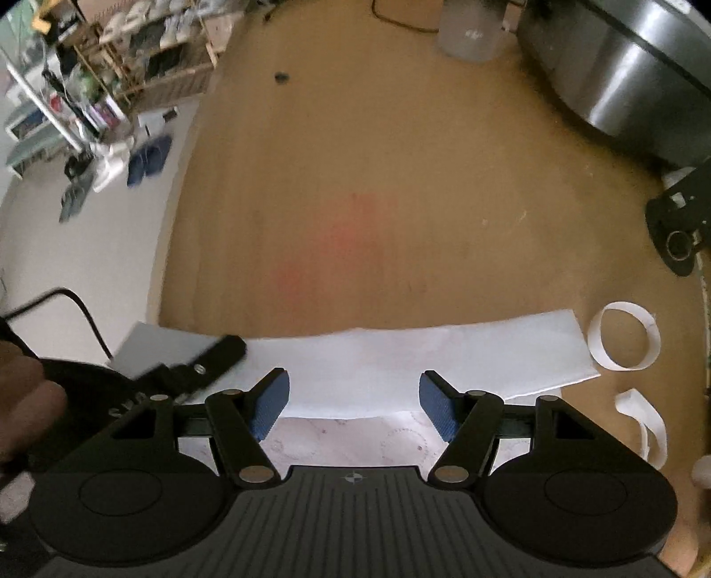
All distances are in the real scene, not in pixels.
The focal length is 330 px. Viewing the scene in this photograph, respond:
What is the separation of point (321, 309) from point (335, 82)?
0.234m

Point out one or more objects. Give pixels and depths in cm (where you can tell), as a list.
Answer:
- dark metal pot (622, 76)
- black cable (89, 318)
- tabletop (356, 178): 23.8 cm
- cluttered shelf (111, 67)

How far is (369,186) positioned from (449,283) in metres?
0.094

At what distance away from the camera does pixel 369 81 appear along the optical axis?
275 millimetres

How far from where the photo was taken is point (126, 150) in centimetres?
123.1

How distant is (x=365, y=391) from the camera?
187mm

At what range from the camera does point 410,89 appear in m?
0.270

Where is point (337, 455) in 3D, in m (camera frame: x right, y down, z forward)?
(-0.008, 0.087, 0.174)

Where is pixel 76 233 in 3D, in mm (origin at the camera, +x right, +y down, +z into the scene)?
(-1319, -336, 1136)

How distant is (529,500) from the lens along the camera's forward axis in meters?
0.044

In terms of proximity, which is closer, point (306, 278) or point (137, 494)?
point (137, 494)

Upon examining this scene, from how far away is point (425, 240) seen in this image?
22.0 cm

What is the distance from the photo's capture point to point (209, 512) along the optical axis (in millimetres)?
43

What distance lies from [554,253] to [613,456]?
197 millimetres

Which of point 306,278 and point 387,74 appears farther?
point 387,74

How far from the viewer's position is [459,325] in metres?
0.192

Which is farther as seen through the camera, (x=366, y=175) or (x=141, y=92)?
(x=141, y=92)

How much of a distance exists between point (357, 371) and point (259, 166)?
0.585 feet
